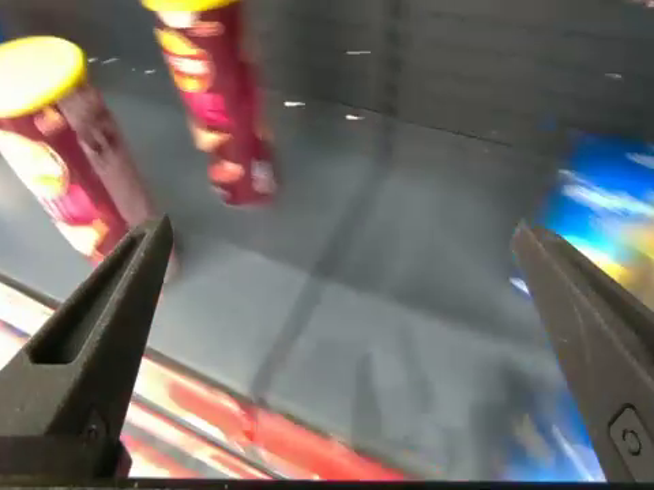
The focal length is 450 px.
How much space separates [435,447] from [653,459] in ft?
0.886

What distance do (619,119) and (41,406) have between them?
1.373 ft

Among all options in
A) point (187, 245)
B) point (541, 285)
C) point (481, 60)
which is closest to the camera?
point (541, 285)

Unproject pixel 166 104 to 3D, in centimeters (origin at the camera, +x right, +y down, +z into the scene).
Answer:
(-21.1, -18.5, 57.7)

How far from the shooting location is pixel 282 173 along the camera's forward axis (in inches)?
19.66

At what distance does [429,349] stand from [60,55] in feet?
1.087

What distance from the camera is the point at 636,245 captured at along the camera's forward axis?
1.005 feet

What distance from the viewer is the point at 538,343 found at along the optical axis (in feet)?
1.209

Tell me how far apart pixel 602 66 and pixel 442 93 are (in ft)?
0.421

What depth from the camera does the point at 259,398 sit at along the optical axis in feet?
1.136

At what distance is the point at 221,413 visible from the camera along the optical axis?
1.137 feet

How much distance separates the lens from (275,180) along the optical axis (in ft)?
1.620

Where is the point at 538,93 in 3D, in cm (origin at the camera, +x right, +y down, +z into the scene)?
(17.3, -12.5, 37.0)

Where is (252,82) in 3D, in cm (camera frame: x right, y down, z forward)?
(-6.1, -13.2, 35.9)

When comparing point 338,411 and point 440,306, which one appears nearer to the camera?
point 338,411

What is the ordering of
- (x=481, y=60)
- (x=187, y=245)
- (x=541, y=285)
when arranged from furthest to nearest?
(x=187, y=245) > (x=481, y=60) > (x=541, y=285)

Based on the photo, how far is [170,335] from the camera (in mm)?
380

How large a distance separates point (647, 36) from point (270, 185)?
0.330 metres

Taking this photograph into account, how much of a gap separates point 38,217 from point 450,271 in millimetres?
428

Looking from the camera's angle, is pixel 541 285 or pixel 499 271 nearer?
pixel 541 285

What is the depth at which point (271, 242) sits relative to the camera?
1.451ft

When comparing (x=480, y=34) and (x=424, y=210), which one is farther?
(x=424, y=210)

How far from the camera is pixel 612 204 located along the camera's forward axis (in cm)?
30.4
